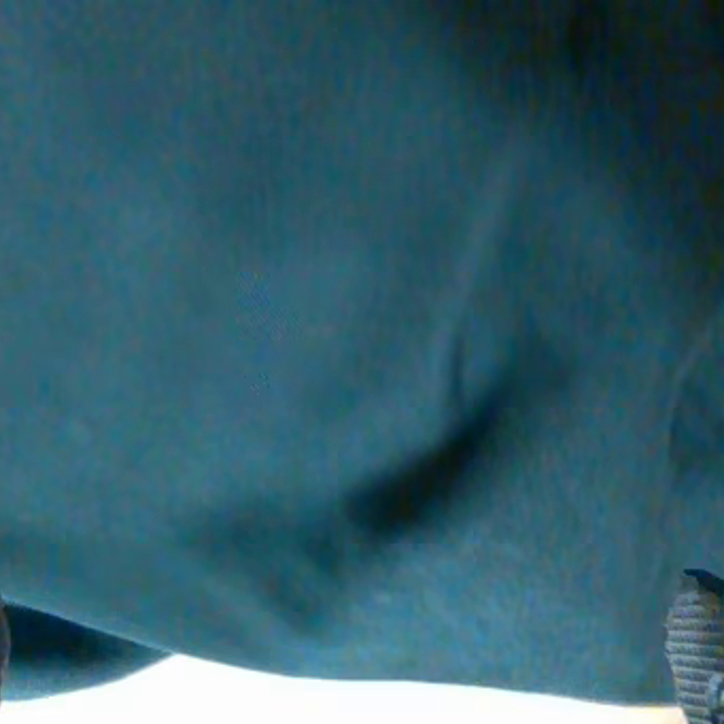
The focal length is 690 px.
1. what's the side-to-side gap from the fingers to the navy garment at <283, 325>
left by 0.011 m
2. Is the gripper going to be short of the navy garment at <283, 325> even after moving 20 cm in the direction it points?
no
